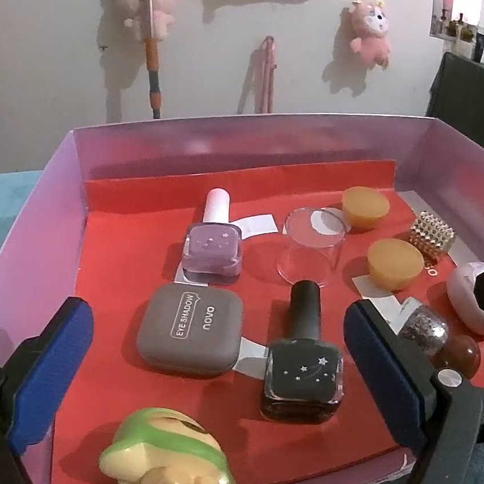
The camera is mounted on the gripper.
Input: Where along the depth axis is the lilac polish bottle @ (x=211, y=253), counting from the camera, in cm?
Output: The camera is 20.2 cm from the lilac polish bottle @ (x=211, y=253).
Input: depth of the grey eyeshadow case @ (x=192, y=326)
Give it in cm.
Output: 15.9 cm.
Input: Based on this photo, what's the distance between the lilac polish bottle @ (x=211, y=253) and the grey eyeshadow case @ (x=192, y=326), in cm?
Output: About 5.2 cm, straight-line.
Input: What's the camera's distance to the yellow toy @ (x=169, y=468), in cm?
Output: Depth: 8.0 cm.
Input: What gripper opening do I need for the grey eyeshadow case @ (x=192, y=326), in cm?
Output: 4.7 cm
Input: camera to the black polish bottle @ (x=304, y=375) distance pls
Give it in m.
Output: Close to 0.133 m.
